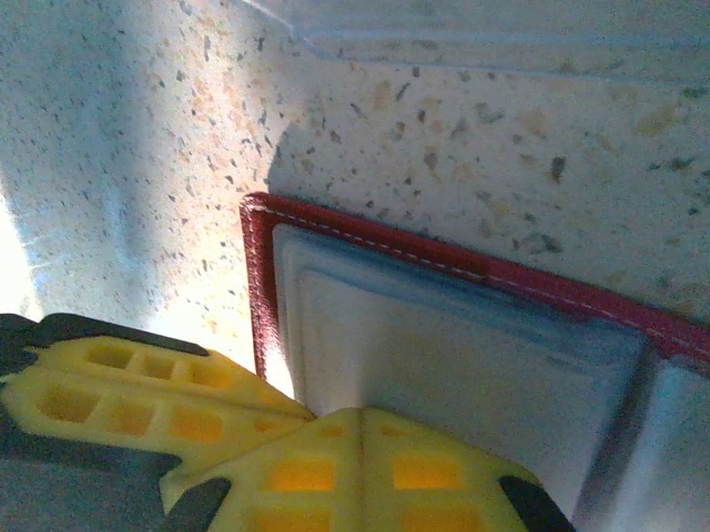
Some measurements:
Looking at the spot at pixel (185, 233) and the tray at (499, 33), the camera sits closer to the tray at (499, 33).
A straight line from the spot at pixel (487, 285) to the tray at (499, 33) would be 1.5 in long.
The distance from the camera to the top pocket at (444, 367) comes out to 3.0 in.
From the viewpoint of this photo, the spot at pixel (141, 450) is 2.9 in away.
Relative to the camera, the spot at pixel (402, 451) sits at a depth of 2.8 in.
